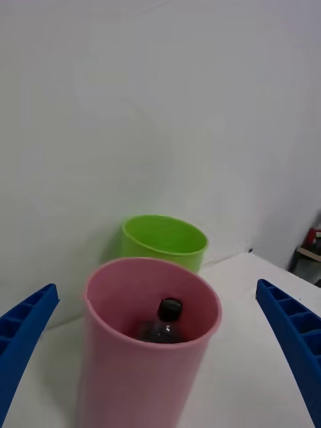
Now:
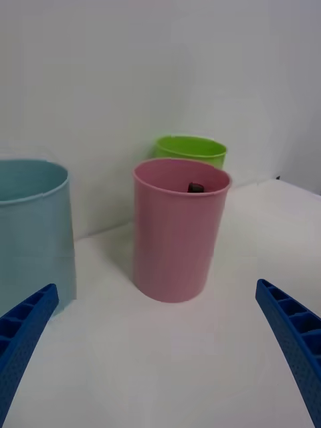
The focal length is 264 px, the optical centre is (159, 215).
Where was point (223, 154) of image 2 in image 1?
[204, 249]
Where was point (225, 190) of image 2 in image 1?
[213, 331]
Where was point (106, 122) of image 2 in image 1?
[61, 203]
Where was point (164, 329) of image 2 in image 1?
out of view
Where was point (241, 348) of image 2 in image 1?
out of view
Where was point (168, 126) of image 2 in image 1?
[139, 205]
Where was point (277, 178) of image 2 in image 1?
[250, 250]
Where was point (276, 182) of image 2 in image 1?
[251, 257]
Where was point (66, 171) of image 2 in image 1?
out of view
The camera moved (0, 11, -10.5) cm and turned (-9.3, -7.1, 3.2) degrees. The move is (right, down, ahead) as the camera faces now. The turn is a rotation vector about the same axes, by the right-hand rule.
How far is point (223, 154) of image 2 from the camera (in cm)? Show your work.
Match in image 1: (204, 249)
Lens distortion: small
Corrected for the turn = (204, 249) rotated by (9.3, 7.1, -3.2) degrees = (239, 203)
Parallax in y = 203 - 154 = 49 px
Pixels from centre = 203 - 215 = -12 px
Depth = (focal length * move down - pixels from centre * move ahead) / parallax = (264 * 11 - (-12) * (-10.5)) / 49 = (2904 - 126) / 49 = 2778 / 49 = 56.7 cm
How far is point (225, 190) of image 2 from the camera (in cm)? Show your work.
Match in image 1: (213, 331)
Lens distortion: small
Corrected for the turn = (213, 331) rotated by (9.3, 7.1, -3.2) degrees = (249, 282)
Parallax in y = 282 - 190 = 92 px
Pixels from centre = 282 - 215 = 67 px
Depth = (focal length * move down - pixels from centre * move ahead) / parallax = (264 * 11 - 67 * (-10.5)) / 92 = (2904 - (-703.5)) / 92 = 3607.5 / 92 = 39.2 cm
